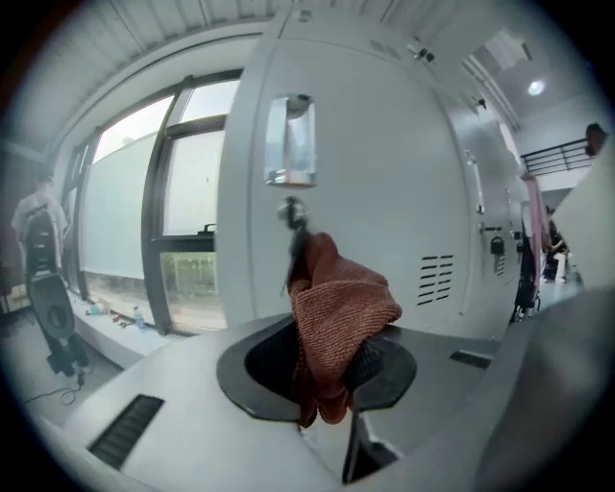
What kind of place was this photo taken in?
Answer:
It was taken indoors, in a room with pale metal cabinets beside tall windows.
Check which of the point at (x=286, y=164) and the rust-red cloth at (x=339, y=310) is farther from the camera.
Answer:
the point at (x=286, y=164)
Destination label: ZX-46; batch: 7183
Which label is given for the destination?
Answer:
The destination label is ZX-46.
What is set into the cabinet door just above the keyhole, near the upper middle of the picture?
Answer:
It is a shiny metal recessed handle.
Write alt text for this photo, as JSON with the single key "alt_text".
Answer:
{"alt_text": "Fisheye view of a gripper in front of a pale metal cabinet, with a rust-red textured item near the lock and windows to the left."}
